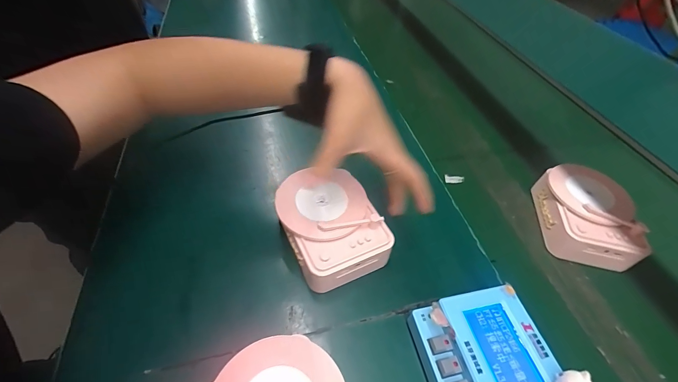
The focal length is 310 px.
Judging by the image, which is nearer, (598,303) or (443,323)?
(443,323)

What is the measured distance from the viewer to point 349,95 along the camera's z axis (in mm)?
276

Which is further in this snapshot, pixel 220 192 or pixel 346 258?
pixel 220 192

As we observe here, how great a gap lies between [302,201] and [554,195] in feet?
1.09

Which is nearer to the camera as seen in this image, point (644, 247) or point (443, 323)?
point (443, 323)

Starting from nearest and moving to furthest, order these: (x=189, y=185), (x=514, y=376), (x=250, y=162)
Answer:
(x=514, y=376) < (x=189, y=185) < (x=250, y=162)

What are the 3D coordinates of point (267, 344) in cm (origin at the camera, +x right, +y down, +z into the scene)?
(-5.7, 12.3, 24.6)

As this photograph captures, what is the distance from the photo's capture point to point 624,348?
0.32 m

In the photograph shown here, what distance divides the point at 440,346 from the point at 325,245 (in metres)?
0.14

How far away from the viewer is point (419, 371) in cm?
28.4

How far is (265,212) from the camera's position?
41.0cm

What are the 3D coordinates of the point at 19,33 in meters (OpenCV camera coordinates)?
(-0.376, -0.185, 0.360)

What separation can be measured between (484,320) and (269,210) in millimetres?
275

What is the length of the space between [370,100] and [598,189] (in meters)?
0.34

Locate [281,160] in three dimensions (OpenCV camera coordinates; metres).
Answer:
(-0.086, -0.044, 0.453)

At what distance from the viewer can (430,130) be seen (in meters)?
0.74

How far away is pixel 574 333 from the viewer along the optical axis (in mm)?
328

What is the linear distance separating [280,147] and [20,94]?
293mm

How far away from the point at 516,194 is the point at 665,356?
0.24 metres

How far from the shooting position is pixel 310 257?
306 millimetres

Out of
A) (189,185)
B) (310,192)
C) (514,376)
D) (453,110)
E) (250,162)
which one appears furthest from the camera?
(453,110)

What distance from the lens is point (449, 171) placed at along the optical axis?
47.5 centimetres

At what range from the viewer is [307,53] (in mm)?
280
